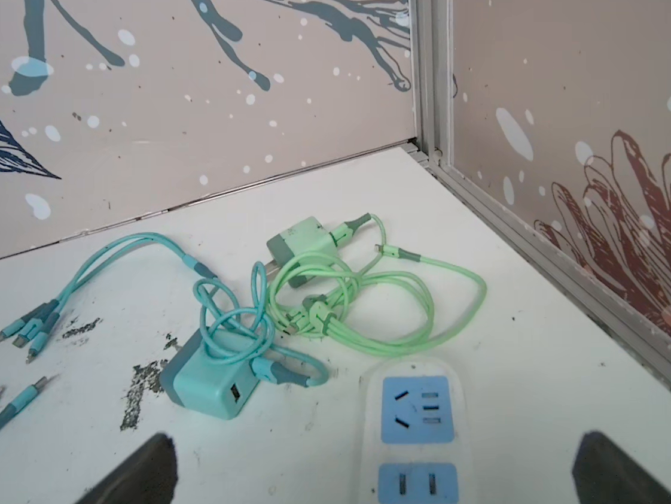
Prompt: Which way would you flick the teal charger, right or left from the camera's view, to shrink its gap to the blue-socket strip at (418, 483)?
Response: right

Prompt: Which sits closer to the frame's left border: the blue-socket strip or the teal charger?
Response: the teal charger

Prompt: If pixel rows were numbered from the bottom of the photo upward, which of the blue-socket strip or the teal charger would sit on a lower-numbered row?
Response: the blue-socket strip

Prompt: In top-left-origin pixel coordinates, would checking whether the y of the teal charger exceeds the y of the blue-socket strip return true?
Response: no

